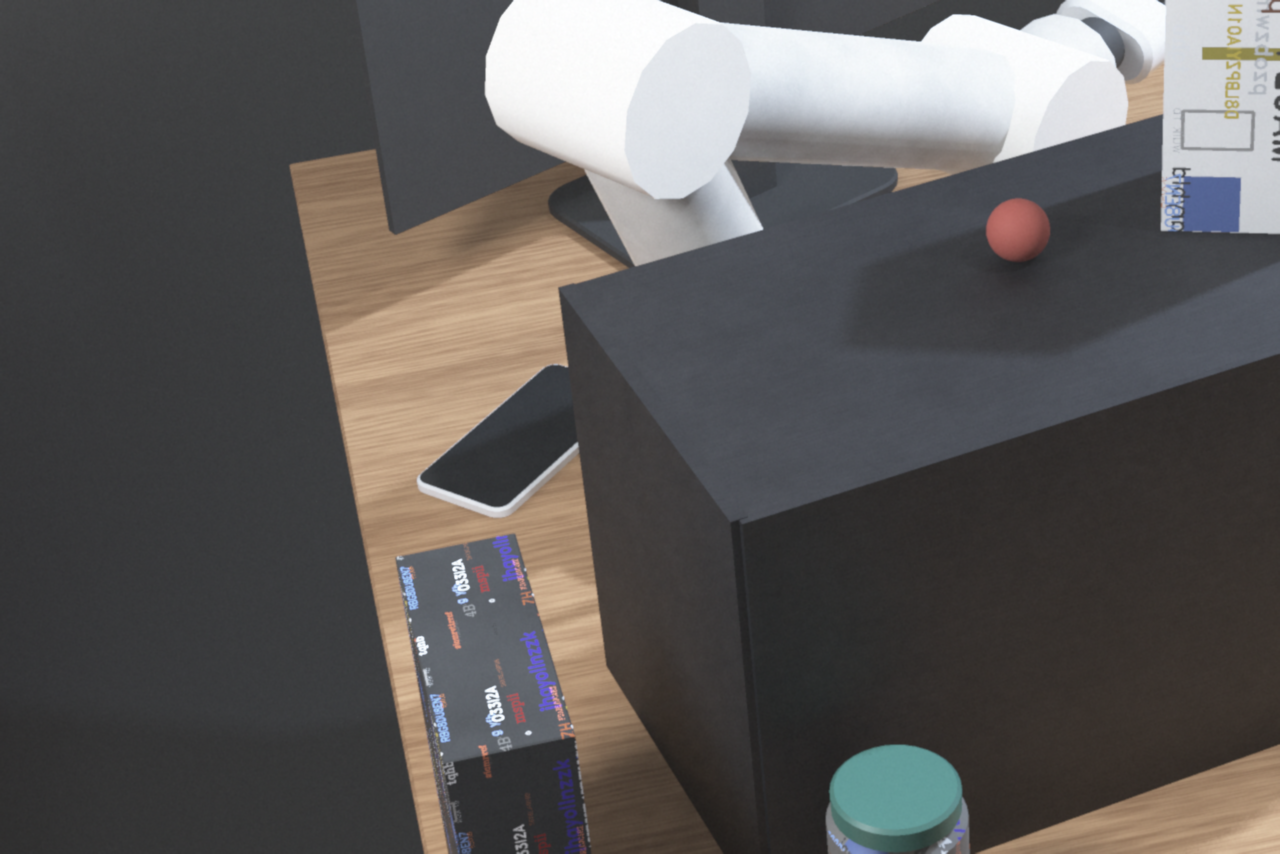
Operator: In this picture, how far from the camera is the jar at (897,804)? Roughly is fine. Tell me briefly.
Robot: The depth of the jar at (897,804) is 1.3 meters.
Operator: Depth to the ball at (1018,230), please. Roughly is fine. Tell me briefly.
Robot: The camera depth at the ball at (1018,230) is 1.4 meters.
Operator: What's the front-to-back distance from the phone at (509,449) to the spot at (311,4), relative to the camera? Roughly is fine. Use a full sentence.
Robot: In this image, the spot at (311,4) is behind the phone at (509,449) by roughly 2.4 meters.
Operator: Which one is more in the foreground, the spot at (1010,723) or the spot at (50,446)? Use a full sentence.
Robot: Checking the spot at (1010,723) against the spot at (50,446), the one with less depth is the spot at (1010,723).
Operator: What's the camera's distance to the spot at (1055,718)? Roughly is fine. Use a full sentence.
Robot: From where the picture was taken, the spot at (1055,718) is about 1.5 meters away.
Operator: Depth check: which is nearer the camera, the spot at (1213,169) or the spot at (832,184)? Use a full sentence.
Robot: Of the spot at (1213,169) and the spot at (832,184), the one in front from the camera's view is the spot at (1213,169).
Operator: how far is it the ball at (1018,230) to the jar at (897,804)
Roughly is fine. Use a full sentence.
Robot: A string stretched from the ball at (1018,230) to the jar at (897,804) would measure 0.3 meters.
